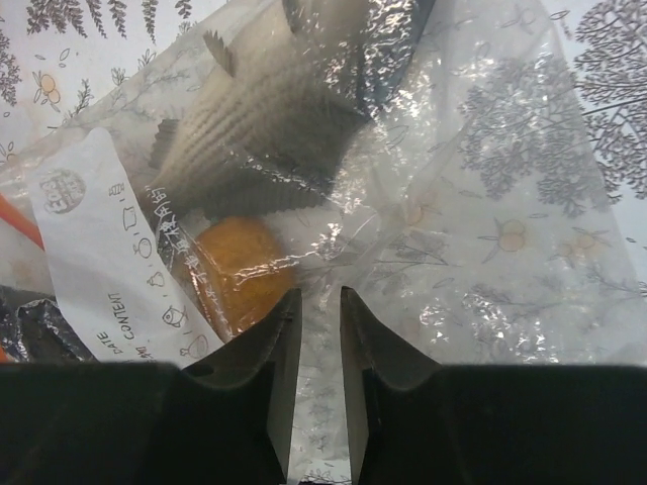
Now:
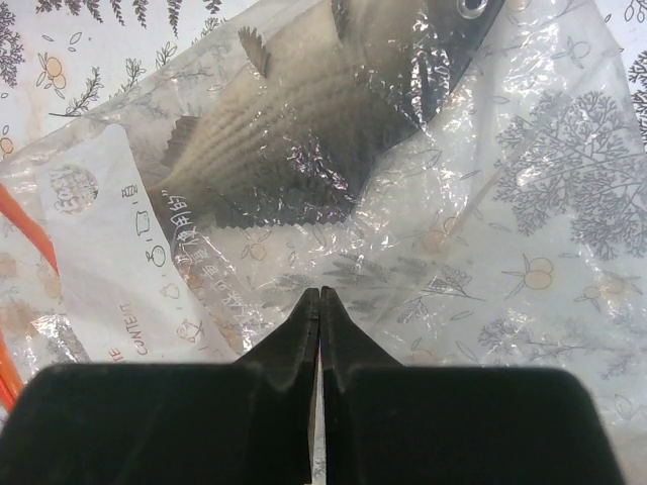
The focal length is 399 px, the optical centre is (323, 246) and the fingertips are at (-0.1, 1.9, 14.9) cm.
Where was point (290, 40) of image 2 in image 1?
[250, 39]
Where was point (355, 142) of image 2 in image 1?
[320, 129]
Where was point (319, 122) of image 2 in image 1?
[285, 113]
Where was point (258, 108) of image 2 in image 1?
[229, 105]
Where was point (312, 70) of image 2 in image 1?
[273, 64]
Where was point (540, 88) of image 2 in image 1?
[493, 57]
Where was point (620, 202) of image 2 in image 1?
[581, 160]
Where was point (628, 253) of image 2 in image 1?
[594, 208]
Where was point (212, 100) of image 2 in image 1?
[192, 100]
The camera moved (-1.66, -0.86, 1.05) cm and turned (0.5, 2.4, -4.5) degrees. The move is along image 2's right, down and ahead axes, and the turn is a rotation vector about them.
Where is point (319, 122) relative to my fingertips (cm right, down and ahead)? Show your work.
In image 1: (285, 113)
Lens distortion: small
Corrected for the turn = (285, 113) rotated by (-0.5, -2.4, 4.5) degrees = (279, 113)
Shift in x = 279 − 319 = -40 px
Pixels from centre = 279 − 323 = -44 px
Depth = (focal length × move right − pixels from centre × move ahead) / shift = (399 × (-1.66) − (-44) × 1.05) / (-40) = (-662.34 − (-46.2)) / (-40) = -616.14 / (-40) = 15.4 cm
Right of the camera = (x − centre x) × depth / focal length = (319 − 323) × 15.4 / 399 = -0.2 cm
Down from the camera = (y − centre y) × depth / focal length = (122 − 246) × 15.4 / 399 = -4.8 cm
Offset = (right, down, depth) − fingertips = (-0.2, -4.8, 15.4) − (-0.1, 1.9, 14.9) = (-0.1, -6.7, 0.5) cm
Would closing now pinch that exact spot? no
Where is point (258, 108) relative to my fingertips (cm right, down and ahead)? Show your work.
In image 1: (229, 105)
Lens distortion: small
Corrected for the turn = (229, 105) rotated by (-0.5, -2.4, 4.5) degrees = (223, 100)
Shift in x = 223 − 258 = -35 px
Pixels from centre = 223 − 323 = -100 px
Depth = (focal length × move right − pixels from centre × move ahead) / shift = (399 × (-1.66) − (-100) × 1.05) / (-35) = (-662.34 − (-105)) / (-35) = -557.34 / (-35) = 15.9 cm
Right of the camera = (x − centre x) × depth / focal length = (258 − 323) × 15.9 / 399 = -2.6 cm
Down from the camera = (y − centre y) × depth / focal length = (108 − 246) × 15.9 / 399 = -5.5 cm
Offset = (right, down, depth) − fingertips = (-2.6, -5.5, 15.9) − (-0.1, 1.9, 14.9) = (-2.5, -7.4, 1.0) cm
Would closing now pinch that exact spot? no
